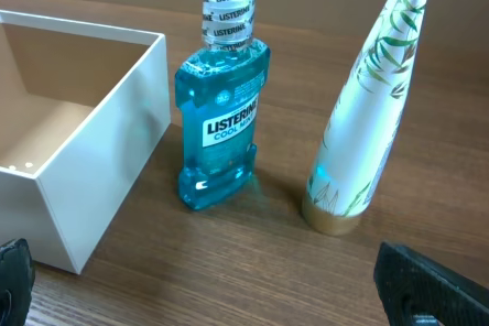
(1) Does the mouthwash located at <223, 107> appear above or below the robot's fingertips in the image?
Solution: above
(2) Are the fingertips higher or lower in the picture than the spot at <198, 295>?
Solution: higher
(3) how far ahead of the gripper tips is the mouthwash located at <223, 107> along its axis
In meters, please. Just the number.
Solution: 0.154
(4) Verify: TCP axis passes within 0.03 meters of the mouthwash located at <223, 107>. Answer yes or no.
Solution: yes
